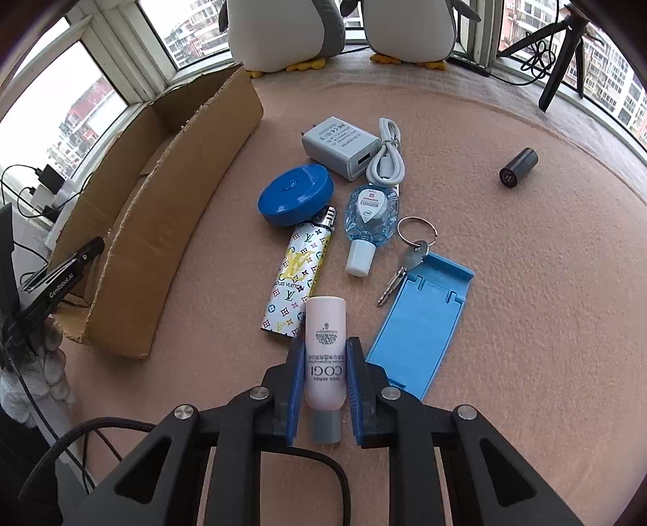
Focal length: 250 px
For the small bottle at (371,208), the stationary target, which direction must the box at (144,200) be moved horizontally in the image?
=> right
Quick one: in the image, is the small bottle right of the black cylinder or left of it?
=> left
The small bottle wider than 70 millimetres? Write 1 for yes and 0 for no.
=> 0
